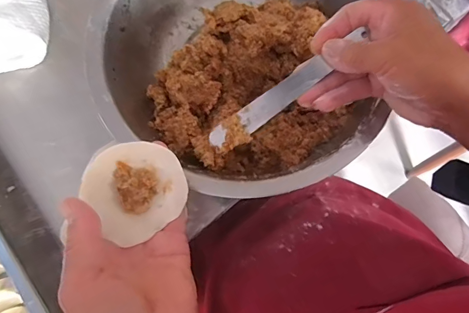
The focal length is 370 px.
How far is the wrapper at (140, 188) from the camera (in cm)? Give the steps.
Endpoints: (78, 192), (188, 192)
Actual span ≈ 8.1 cm
Span in the image = 188 − 78 = 110 px
Distance = focal length × actual span / span in the image = 370 × 8.1 / 110 = 27.2 cm
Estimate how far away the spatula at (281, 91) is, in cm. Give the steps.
Endpoints: (212, 146), (366, 32)
Actual span ≈ 15.8 cm
Span in the image = √((366 − 212)² + (146 − 32)²) = 192 px
Distance = focal length × actual span / span in the image = 370 × 15.8 / 192 = 30.4 cm
